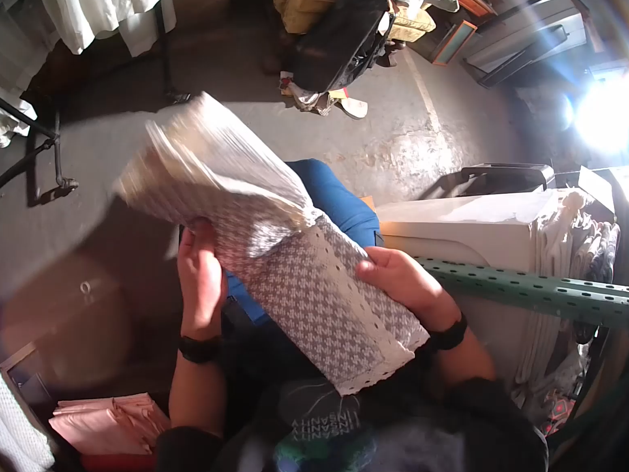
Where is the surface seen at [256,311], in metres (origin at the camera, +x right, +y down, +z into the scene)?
(-0.096, 0.126, 0.395)

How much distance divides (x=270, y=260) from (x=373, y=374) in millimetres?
219

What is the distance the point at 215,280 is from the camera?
0.307m

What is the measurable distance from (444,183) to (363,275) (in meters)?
1.782

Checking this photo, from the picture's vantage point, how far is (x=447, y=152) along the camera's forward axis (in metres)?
1.781

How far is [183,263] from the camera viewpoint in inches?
11.36

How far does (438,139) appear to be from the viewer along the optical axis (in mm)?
1731

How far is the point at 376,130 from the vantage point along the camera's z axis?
4.695 feet

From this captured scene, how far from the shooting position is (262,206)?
0.284 metres

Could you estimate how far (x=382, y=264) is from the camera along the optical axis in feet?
1.057

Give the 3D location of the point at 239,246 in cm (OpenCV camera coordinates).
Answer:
(-9.8, 1.4, 31.6)

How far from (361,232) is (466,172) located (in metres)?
1.787

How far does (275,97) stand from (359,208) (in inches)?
39.14

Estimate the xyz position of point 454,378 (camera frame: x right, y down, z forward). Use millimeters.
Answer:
(226, 224, 302)

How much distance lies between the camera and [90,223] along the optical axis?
34.92 inches

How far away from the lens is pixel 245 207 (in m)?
0.275
